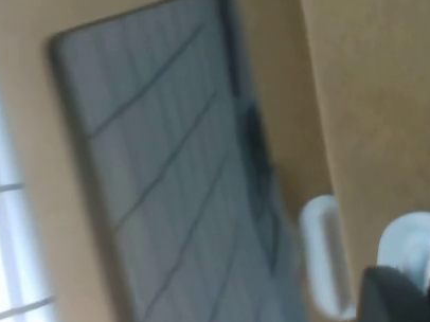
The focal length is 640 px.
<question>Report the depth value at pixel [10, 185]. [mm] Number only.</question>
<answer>256</answer>
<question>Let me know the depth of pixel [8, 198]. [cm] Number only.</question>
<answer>25.4</answer>
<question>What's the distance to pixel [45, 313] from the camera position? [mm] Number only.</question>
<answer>261</answer>
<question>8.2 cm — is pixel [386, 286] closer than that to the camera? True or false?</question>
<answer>false</answer>
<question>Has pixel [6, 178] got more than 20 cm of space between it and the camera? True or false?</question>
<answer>true</answer>
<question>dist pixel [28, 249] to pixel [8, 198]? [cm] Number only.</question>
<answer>2.3</answer>
